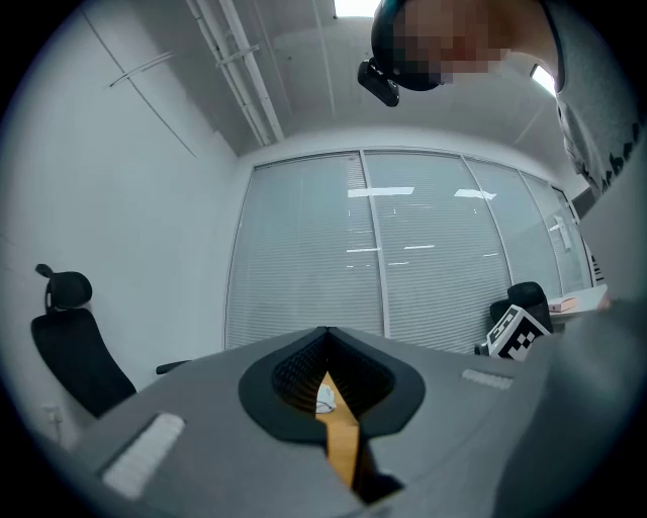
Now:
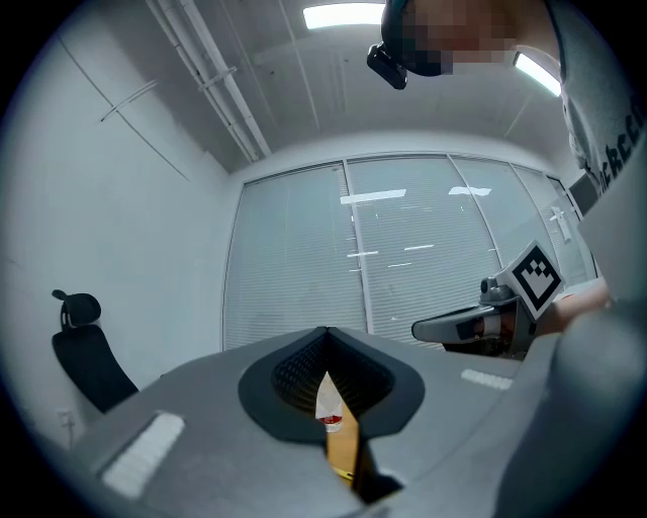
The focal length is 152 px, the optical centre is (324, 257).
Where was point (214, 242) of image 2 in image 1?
[219, 226]
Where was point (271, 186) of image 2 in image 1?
[283, 172]
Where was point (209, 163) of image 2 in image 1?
[218, 143]
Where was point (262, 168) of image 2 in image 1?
[273, 152]
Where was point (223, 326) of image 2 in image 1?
[226, 316]
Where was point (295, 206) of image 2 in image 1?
[309, 193]
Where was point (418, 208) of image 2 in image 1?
[433, 205]
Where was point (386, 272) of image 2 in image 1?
[403, 266]
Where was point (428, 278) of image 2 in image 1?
[442, 274]
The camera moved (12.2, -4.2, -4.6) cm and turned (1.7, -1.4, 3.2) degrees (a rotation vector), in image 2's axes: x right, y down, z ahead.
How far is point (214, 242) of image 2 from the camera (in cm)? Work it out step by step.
Match in image 1: (219, 226)
Lens distortion: too large to triangulate
Estimated depth ≈ 119.9 cm
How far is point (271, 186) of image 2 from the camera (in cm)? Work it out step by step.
Match in image 1: (283, 172)
Lens distortion: too large to triangulate
Estimated depth ≈ 131.7 cm
